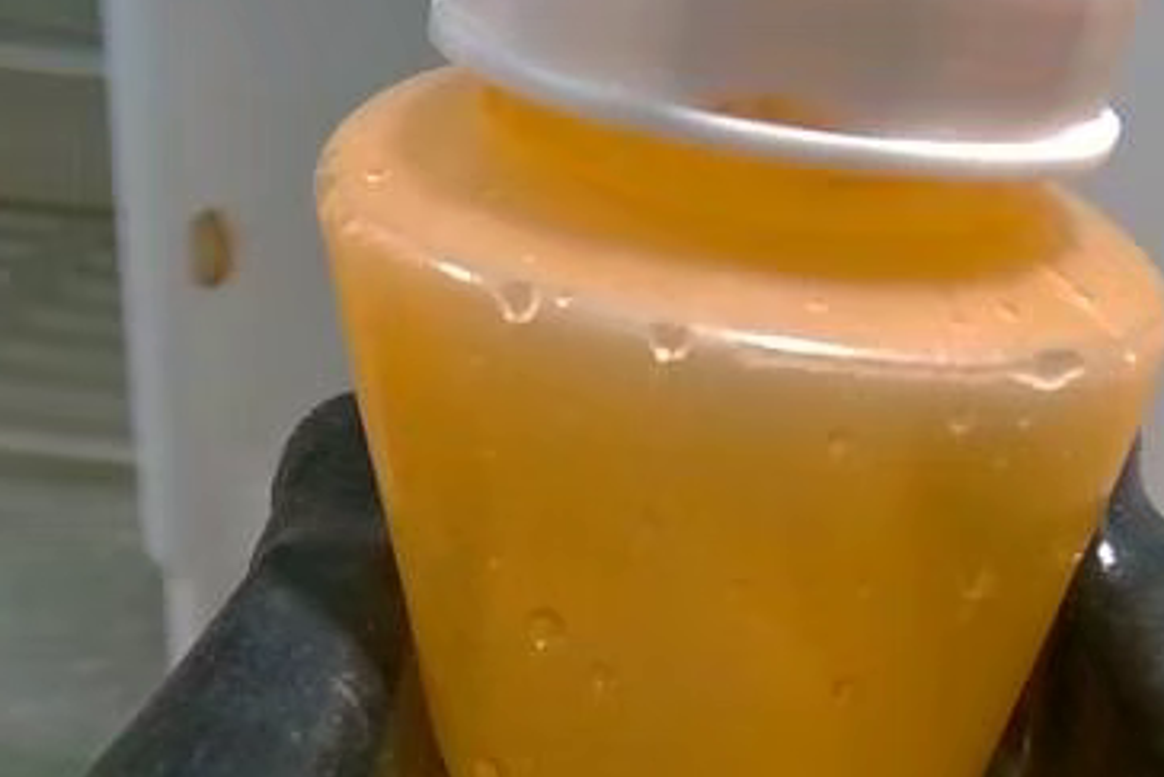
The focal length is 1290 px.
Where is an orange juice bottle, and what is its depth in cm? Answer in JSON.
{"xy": [756, 359], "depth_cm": 5.5}
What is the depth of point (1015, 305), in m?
0.062
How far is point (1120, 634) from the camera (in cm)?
6.7
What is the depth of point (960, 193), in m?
0.063
